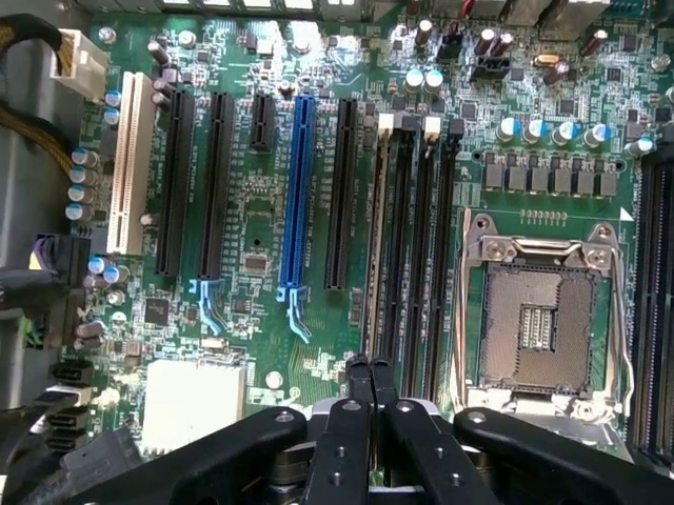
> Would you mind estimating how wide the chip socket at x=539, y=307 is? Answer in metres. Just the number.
0.049
